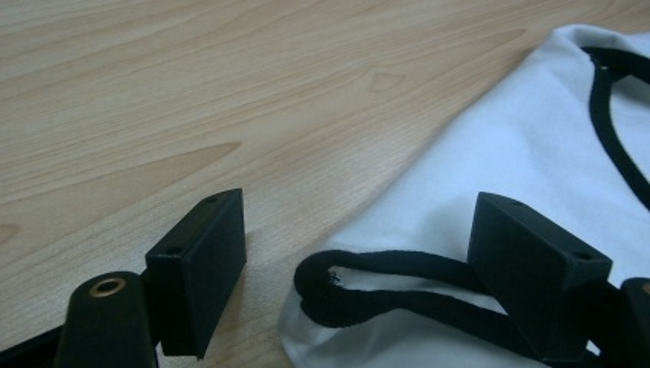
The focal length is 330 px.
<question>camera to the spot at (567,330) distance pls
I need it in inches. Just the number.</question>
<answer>2.6</answer>
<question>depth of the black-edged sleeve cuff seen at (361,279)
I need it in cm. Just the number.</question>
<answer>8.5</answer>
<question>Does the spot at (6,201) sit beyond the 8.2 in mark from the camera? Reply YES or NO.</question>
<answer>NO</answer>
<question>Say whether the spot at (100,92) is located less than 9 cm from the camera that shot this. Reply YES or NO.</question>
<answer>NO</answer>
